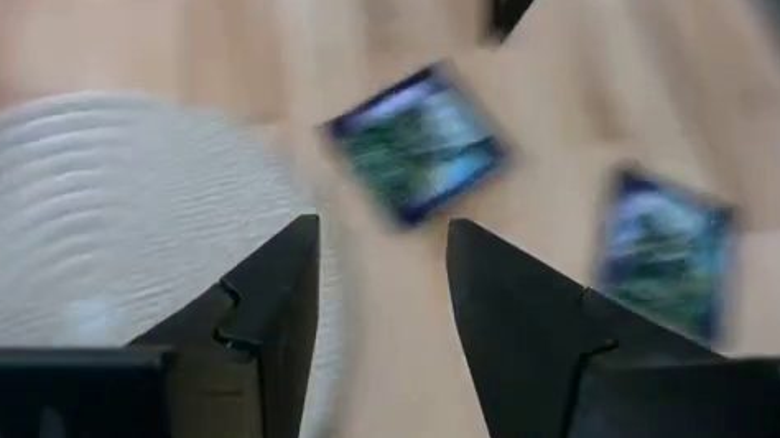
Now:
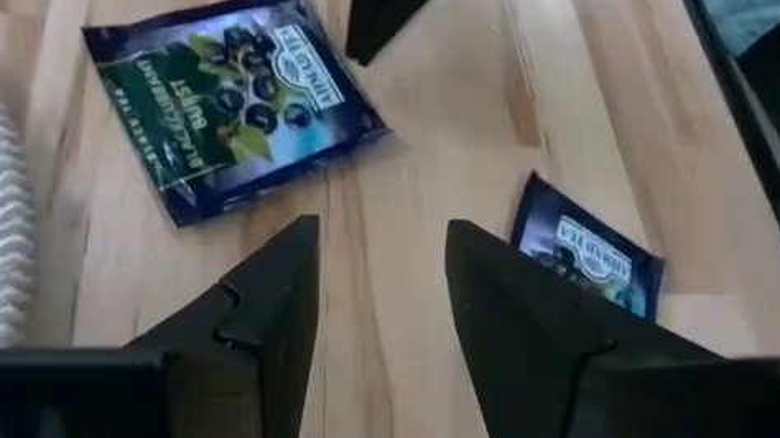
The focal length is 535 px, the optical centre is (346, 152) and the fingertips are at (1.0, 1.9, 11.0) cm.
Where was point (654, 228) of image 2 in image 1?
[732, 183]
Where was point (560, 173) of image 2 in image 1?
[648, 153]
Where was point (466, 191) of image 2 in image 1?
[577, 183]
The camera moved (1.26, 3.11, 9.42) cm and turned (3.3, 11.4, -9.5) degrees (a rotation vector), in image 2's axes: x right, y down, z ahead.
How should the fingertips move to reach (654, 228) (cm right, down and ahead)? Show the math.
Match in image 1: (732, 183)
Lens distortion: small
With the camera's turn undone = (732, 183) rotated by (-3.3, -11.4, 9.5) degrees = (580, 258)
Parallax in x = 580 - 654 = -74 px
Pixels from centre = 580 - 346 = 234 px
Depth = (focal length * move right - pixels from centre * move ahead) / parallax = (535 * 1.26 - 234 * 9.42) / (-74) = (674.1 - 2204.28) / (-74) = -1530.18 / (-74) = 20.7 cm
Right of the camera = (x - centre x) * depth / focal length = (654 - 346) * 20.7 / 535 = 11.9 cm
Down from the camera = (y - centre y) * depth / focal length = (228 - 152) * 20.7 / 535 = 2.9 cm
From the fingertips = (right, down, depth) - fingertips = (11.9, 2.9, 20.7) - (1.0, 1.9, 11.0) = (10.9, 1.0, 9.7) cm
Would closing now pinch that exact spot? no
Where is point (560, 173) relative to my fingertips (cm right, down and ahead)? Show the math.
Match in image 1: (648, 153)
Lens distortion: small
With the camera's turn undone = (648, 153) rotated by (-3.3, -11.4, 9.5) degrees = (515, 220)
Parallax in y = 220 - 173 = 47 px
Pixels from centre = 220 - 152 = 68 px
Depth = (focal length * move down - pixels from centre * move ahead) / parallax = (535 * 3.11 - 68 * 9.42) / 47 = (1663.85 - 640.56) / 47 = 1023.29 / 47 = 21.8 cm
Right of the camera = (x - centre x) * depth / focal length = (560 - 346) * 21.8 / 535 = 8.7 cm
Down from the camera = (y - centre y) * depth / focal length = (173 - 152) * 21.8 / 535 = 0.9 cm
From the fingertips = (right, down, depth) - fingertips = (8.7, 0.9, 21.8) - (1.0, 1.9, 11.0) = (7.7, -1.0, 10.8) cm
Would closing now pinch that exact spot? no
